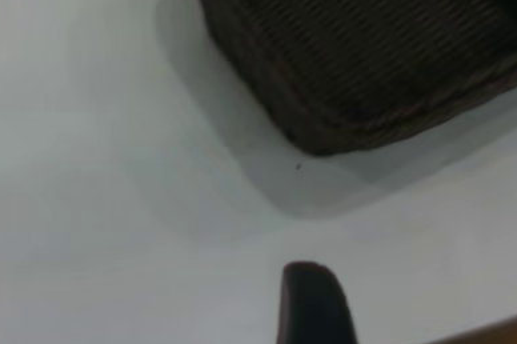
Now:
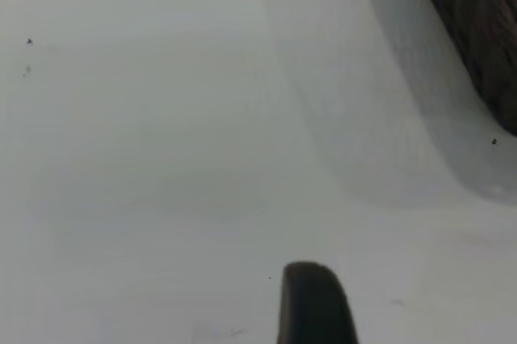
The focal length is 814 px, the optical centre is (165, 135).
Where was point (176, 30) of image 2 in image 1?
[0, 126]
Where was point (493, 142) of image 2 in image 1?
[298, 167]
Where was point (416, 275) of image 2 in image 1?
[257, 303]
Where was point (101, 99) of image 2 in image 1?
out of view
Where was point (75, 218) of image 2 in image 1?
out of view
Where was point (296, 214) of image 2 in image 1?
[143, 274]
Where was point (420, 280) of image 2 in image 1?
[261, 307]
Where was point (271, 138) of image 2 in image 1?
[107, 209]
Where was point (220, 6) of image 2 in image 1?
[36, 95]
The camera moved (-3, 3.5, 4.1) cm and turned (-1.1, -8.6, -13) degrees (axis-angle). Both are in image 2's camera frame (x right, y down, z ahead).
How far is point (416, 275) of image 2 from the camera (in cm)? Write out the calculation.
Match in image 1: (257, 303)
Lens distortion: small
With the camera's turn undone = (257, 303) rotated by (1.1, 8.6, 13) degrees = (342, 322)
Shift in x = 342 - 416 = -74 px
Pixels from centre = 342 - 165 = 177 px
Depth = (focal length * move right - pixels from centre * move ahead) / shift = (814 * (-3) - 177 * 4.1) / (-74) = (-2442 - 725.7) / (-74) = -3167.7 / (-74) = 42.8 cm
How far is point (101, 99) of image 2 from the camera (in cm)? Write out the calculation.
Match in image 1: out of view, so can't triangulate
Depth ≈ 48.6 cm
